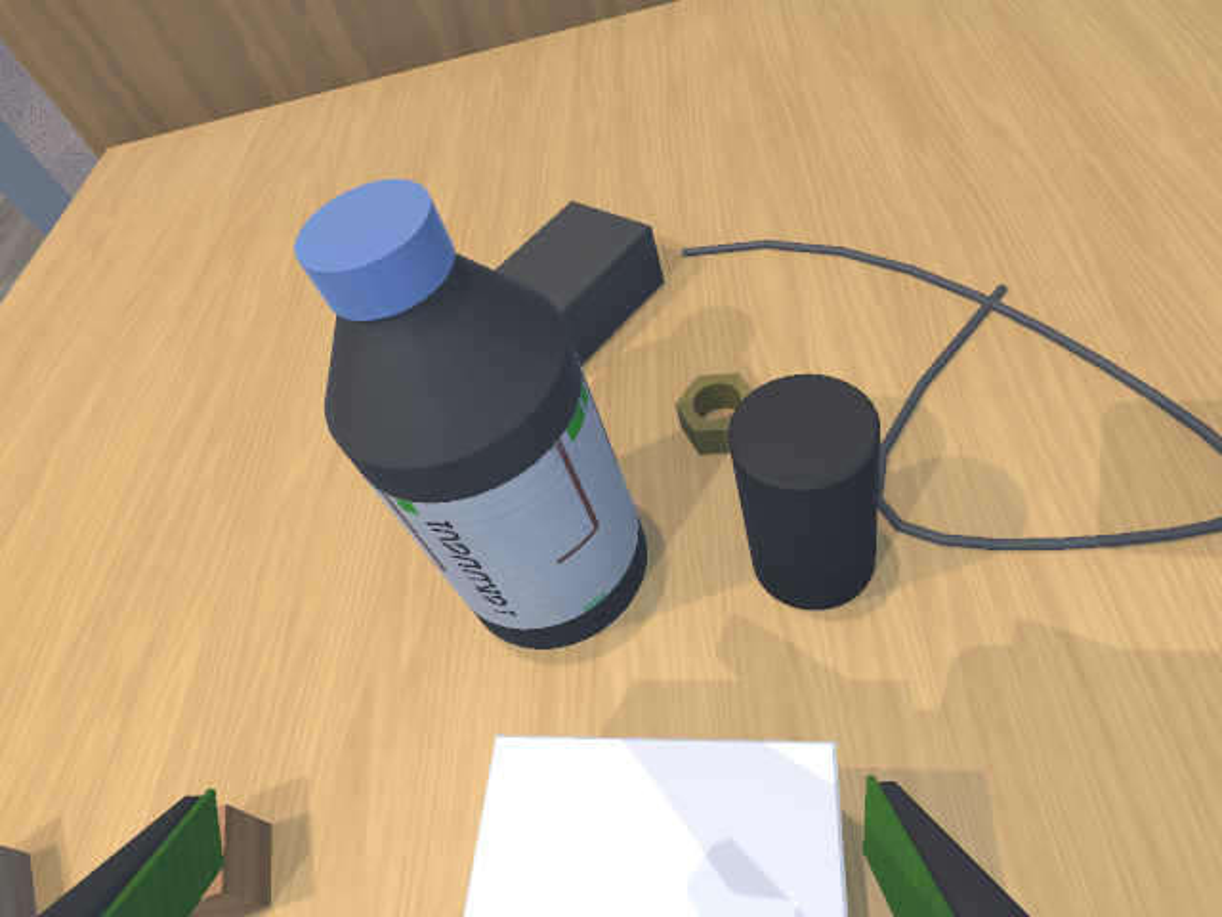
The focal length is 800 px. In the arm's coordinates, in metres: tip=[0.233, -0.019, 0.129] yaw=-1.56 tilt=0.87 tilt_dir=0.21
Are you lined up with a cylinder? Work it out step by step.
Cylinder: at (808, 488)
Going straight down, the gripper lands at: (648, 909)
Gap right in the image ≈ 0.045 m
Gap up in the image ≈ 0.085 m
Image right, in the arm's axes = (cos(yaw), sin(yaw)) = (cos(-1.56), sin(-1.56)) = (0.011, -1.000)
Image up, in the arm's axes = (-sin(yaw), cos(yaw)) = (1.000, 0.011)
Move = gap right × image right + gap up × image up = 0.045 × (0.011, -1.000) + 0.085 × (1.000, 0.011) = (0.085, -0.044) m
Target = tip + move = (0.233, -0.019) + (0.085, -0.044) = (0.318, -0.063) m
Length of the move = √(0.085² + (-0.044)²) = 0.096 m
Lined up (within 0.02 m)? 0.096 ≥ 0.02, so no
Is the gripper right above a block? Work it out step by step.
Block: at (241, 868)
Going straight down, the gripper lands at: (648, 909)
Gap right in the image ≈ -0.120 m
Gap up in the image ≈ 0.022 m
Image right, in the arm's axes = (cos(yaw), sin(yaw)) = (cos(-1.56), sin(-1.56)) = (0.011, -1.000)
Image up, in the arm's axes = (-sin(yaw), cos(yaw)) = (1.000, 0.011)
Move = gap right × image right + gap up × image up = -0.120 × (0.011, -1.000) + 0.022 × (1.000, 0.011) = (0.021, 0.120) m
Target = tip + move = (0.233, -0.019) + (0.021, 0.120) = (0.254, 0.101) m
Length of the move = √(0.021² + 0.120²) = 0.122 m
Lined up (within 0.02 m)? 0.122 ≥ 0.02, so no
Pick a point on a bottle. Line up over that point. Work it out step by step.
Bottle: at (472, 419)
Going straight down, the gripper lands at: (648, 909)
Gap right in the image ≈ -0.025 m
Gap up in the image ≈ 0.089 m
Image right, in the arm's axes = (cos(yaw), sin(yaw)) = (cos(-1.56), sin(-1.56)) = (0.011, -1.000)
Image up, in the arm's axes = (-sin(yaw), cos(yaw)) = (1.000, 0.011)
Move = gap right × image right + gap up × image up = -0.025 × (0.011, -1.000) + 0.089 × (1.000, 0.011) = (0.089, 0.026) m
Target = tip + move = (0.233, -0.019) + (0.089, 0.026) = (0.322, 0.007) m
Length of the move = √(0.089² + 0.026²) = 0.093 m
Lined up before moving (within 0.02 m)? 0.093 ≥ 0.02, so no
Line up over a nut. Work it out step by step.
Nut: at (705, 402)
Going straight down, the gripper lands at: (648, 909)
Gap right in the image ≈ 0.020 m
Gap up in the image ≈ 0.169 m
Image right, in the arm's axes = (cos(yaw), sin(yaw)) = (cos(-1.56), sin(-1.56)) = (0.011, -1.000)
Image up, in the arm's axes = (-sin(yaw), cos(yaw)) = (1.000, 0.011)
Move = gap right × image right + gap up × image up = 0.020 × (0.011, -1.000) + 0.169 × (1.000, 0.011) = (0.169, -0.018) m
Target = tip + move = (0.233, -0.019) + (0.169, -0.018) = (0.402, -0.037) m
Length of the move = √(0.169² + (-0.018)²) = 0.170 m
Lined up before moving (within 0.02 m)? 0.170 ≥ 0.02, so no
